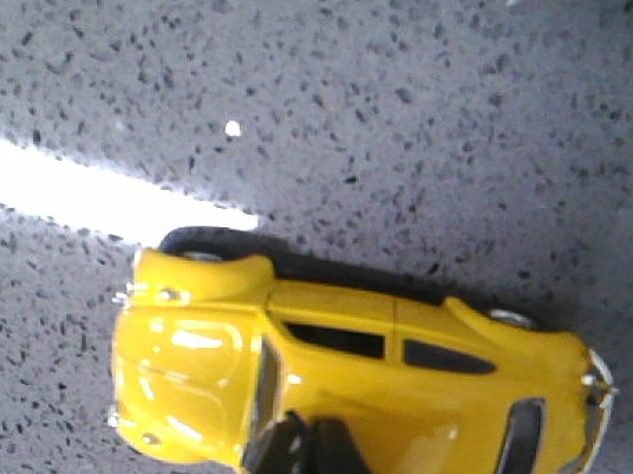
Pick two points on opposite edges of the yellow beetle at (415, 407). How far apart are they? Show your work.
Physical span: about 10.4 cm
Edges: (116, 330), (594, 453)
Apparent span = sqrt((594 - 116)^2 + (453 - 330)^2) = 494 px
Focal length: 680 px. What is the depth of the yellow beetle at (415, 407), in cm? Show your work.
Depth = focal length * physical span / apparent span = 680 * 10.4 / 494 = 14.3 cm
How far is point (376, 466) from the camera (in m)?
0.12
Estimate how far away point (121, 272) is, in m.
0.16
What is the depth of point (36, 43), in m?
0.15
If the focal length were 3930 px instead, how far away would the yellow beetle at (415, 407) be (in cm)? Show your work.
Depth = focal length * physical span / apparent span = 3930 * 10.4 / 494 = 82.7 cm
